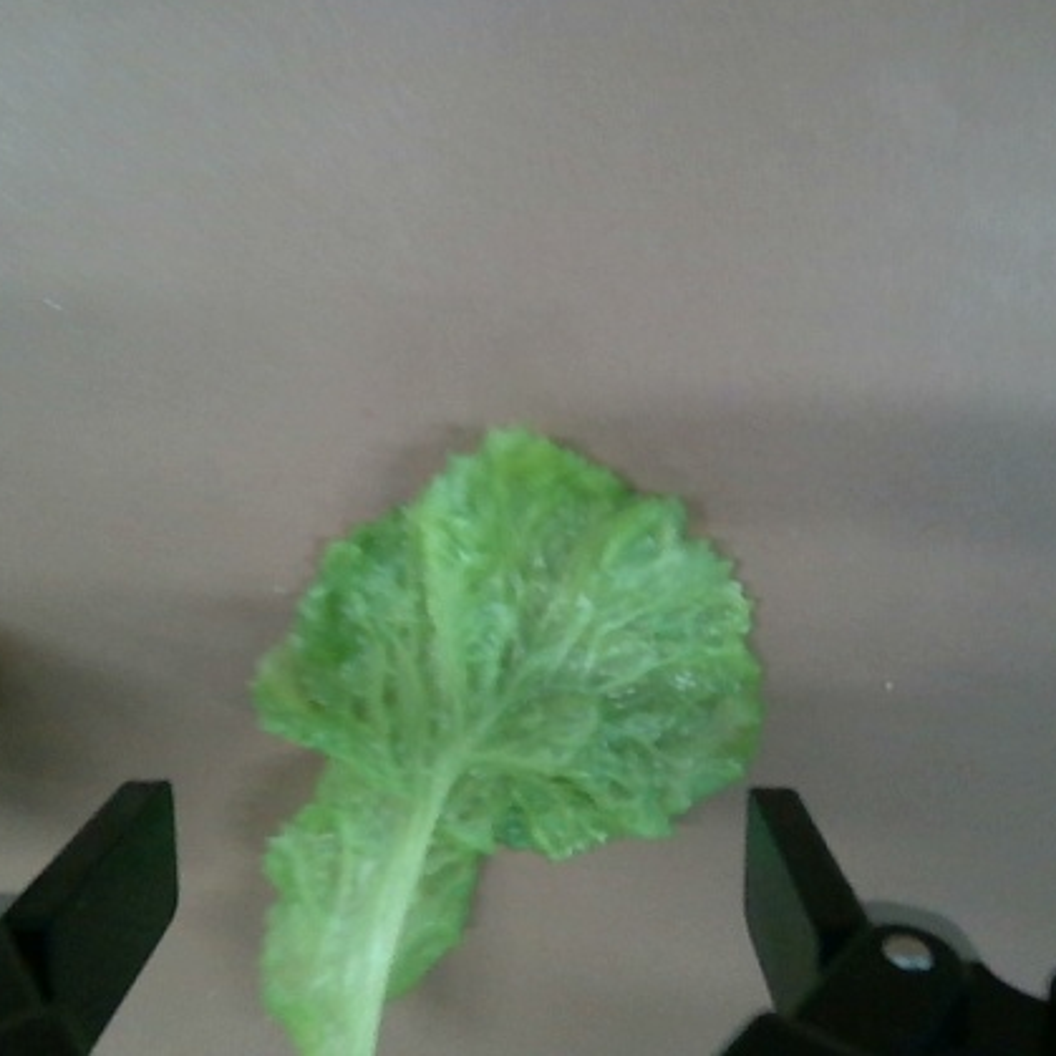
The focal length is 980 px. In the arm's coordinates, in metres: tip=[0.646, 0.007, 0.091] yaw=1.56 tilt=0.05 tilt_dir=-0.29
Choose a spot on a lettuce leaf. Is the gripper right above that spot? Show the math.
Lettuce leaf: pixel (512, 664)
Going straight down, the gripper lands at: (488, 655)
Gap right in the picture ≈ 0.005 m
Gap up in the picture ≈ -0.003 m
Picture right, in the arm's axes = (cos(yaw), sin(yaw)) = (cos(1.56), sin(1.56)) = (0.011, 1.000)
Picture up, in the arm's axes = (-sin(yaw), cos(yaw)) = (-1.000, 0.011)
Move = gap right * picture right + gap up * picture up = 0.005 * (0.011, 1.000) + (-0.003) * (-1.000, 0.011) = (0.003, 0.005) m
Target = tip + move = (0.646, 0.007) + (0.003, 0.005) = (0.649, 0.012) m
Distance to move = sqrt(0.003^2 + 0.005^2) = 0.006 m
Lined up (within 0.02 m)? 0.006 < 0.02, so yes
